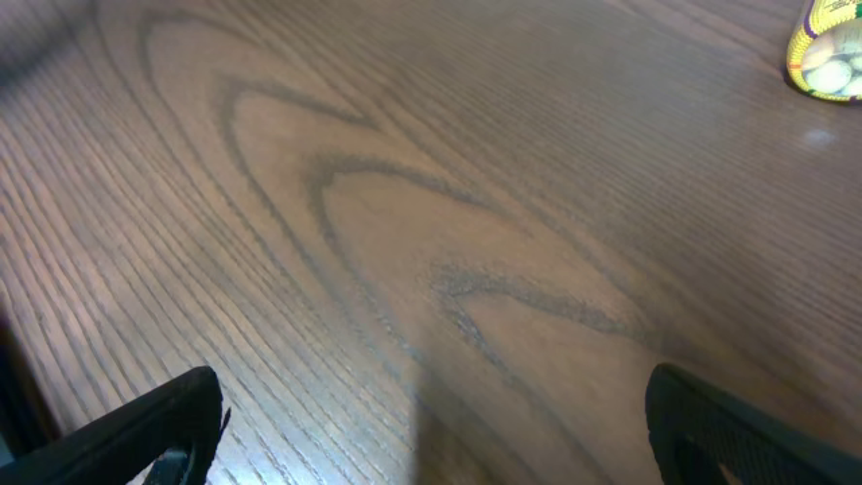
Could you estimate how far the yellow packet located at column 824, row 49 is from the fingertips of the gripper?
approx 273 millimeters
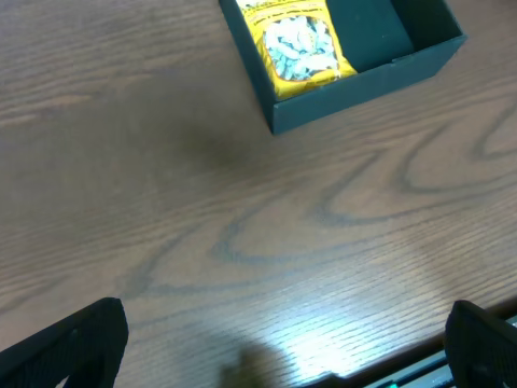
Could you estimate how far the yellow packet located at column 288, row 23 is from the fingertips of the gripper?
approx 354 millimeters
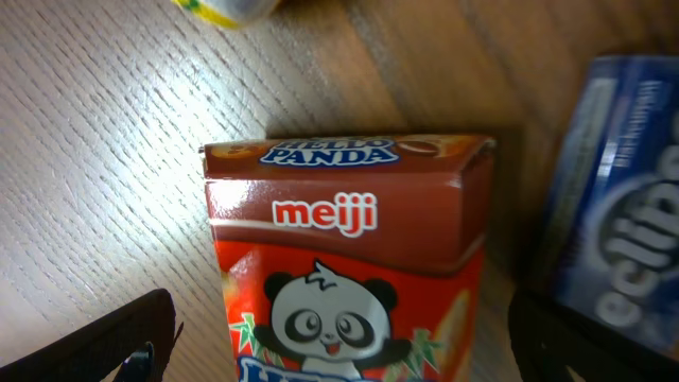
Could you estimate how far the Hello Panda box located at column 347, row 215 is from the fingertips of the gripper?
approx 35 millimeters
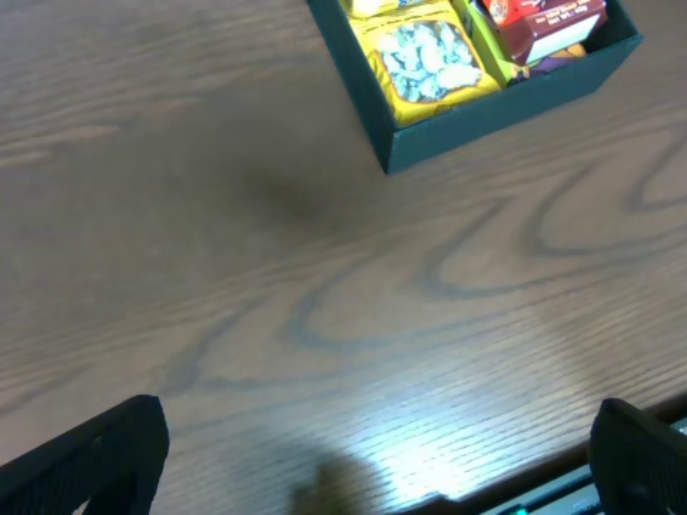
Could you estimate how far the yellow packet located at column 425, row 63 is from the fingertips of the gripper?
approx 336 millimeters
